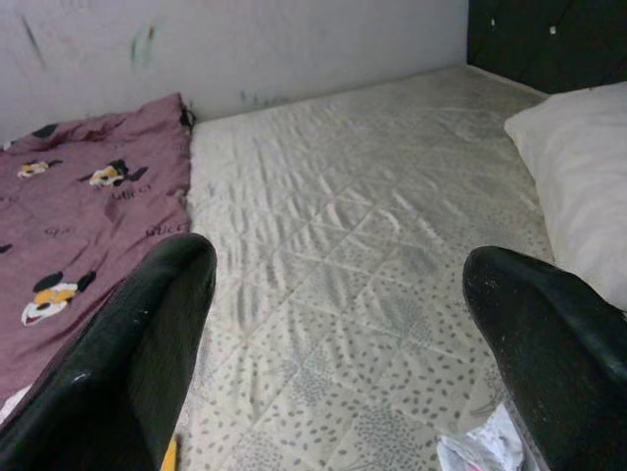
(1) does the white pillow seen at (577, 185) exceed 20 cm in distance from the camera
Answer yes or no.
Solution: yes
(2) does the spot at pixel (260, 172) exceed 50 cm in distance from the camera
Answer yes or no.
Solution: yes
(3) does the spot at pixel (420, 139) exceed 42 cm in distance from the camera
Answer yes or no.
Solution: yes
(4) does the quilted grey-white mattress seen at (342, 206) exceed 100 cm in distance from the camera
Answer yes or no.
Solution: no
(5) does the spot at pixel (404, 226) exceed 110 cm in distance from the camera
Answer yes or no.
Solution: no
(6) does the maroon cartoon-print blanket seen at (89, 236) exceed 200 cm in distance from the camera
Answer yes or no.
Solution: no
